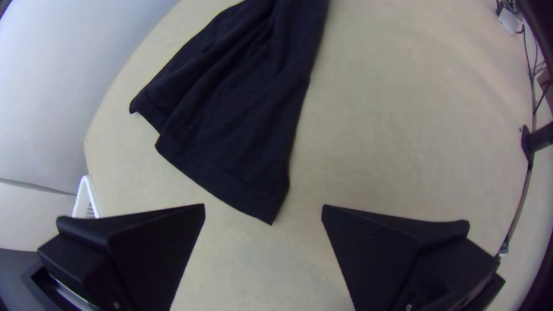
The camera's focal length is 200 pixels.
[request] what's the real distance the surface at (288, 68) to the t-shirt @ (248, 110)
(in inches) Return JSON.
[reply] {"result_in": 2.6}
[request] How far apart are the surface at (350, 110) and the surface at (360, 278) in real space, point to point, in inches? Return JSON.
[reply] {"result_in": 6.3}
[request] Who's farther from the camera here, the surface at (121, 94) or the surface at (280, 177)? Return JSON.
[reply] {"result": "surface at (121, 94)"}
[request] which one closer to camera, the t-shirt @ (248, 110) or the surface at (350, 110)? Return JSON.
[reply] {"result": "surface at (350, 110)"}
[request] Depth-wise, which is further back, the surface at (360, 278) or the surface at (264, 210)? Return JSON.
[reply] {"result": "surface at (264, 210)"}
[request] What's the depth to the surface at (208, 182), in inches? Return JSON.
[reply] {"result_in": 8.6}
[request] dist the surface at (208, 182) to the surface at (121, 94), in inches? Return JSON.
[reply] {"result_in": 12.9}
[request] Distance between the surface at (280, 177) and the surface at (264, 210) please
(in inches) Return JSON.
[reply] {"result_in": 1.4}
